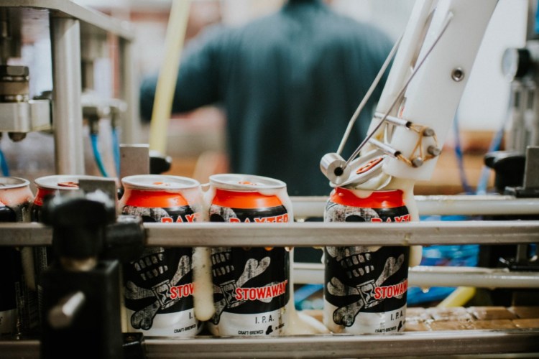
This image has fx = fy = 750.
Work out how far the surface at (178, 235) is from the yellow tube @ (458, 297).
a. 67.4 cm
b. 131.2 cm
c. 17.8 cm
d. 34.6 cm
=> d
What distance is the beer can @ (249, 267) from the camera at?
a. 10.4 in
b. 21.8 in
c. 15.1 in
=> b
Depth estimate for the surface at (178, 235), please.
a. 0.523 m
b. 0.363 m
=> a
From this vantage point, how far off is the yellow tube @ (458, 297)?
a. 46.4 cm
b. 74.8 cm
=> b
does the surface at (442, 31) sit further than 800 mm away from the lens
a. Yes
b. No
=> b
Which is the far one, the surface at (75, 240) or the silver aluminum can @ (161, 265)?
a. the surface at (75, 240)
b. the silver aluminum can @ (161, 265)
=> b
